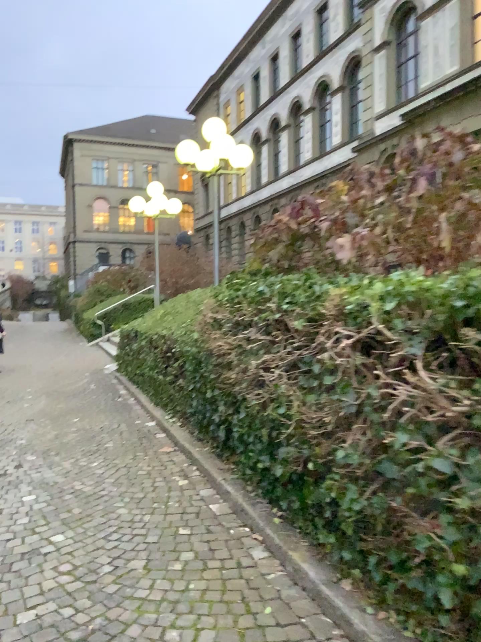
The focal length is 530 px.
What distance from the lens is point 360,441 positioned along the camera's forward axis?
2.49 meters

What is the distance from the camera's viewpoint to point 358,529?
2574 millimetres

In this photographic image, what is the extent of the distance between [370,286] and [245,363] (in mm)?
1592

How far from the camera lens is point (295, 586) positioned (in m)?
2.65

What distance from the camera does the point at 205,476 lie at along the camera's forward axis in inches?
166

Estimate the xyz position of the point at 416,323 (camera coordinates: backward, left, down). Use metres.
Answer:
(-2.30, -0.76, 0.04)

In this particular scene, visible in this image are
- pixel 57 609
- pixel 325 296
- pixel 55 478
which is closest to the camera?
pixel 57 609

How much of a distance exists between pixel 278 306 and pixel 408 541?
1828 millimetres

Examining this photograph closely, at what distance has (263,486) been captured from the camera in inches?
139

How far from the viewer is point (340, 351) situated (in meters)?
2.61

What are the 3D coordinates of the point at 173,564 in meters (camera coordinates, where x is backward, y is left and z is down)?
(-2.89, 0.36, 1.36)

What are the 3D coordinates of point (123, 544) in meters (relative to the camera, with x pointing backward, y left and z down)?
(-3.13, 0.69, 1.36)

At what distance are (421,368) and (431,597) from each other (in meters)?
0.90

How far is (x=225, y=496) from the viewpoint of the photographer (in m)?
3.74

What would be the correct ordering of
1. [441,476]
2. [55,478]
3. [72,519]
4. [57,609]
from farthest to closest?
[55,478] > [72,519] > [57,609] > [441,476]

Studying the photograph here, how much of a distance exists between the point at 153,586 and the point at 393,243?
2608 mm

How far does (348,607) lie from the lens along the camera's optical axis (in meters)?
2.35

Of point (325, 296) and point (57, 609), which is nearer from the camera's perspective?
point (57, 609)

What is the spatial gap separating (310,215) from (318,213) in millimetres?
67

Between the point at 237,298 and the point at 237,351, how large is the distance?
0.42 meters

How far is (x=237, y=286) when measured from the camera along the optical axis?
4.36m

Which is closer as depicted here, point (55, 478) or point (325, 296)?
point (325, 296)
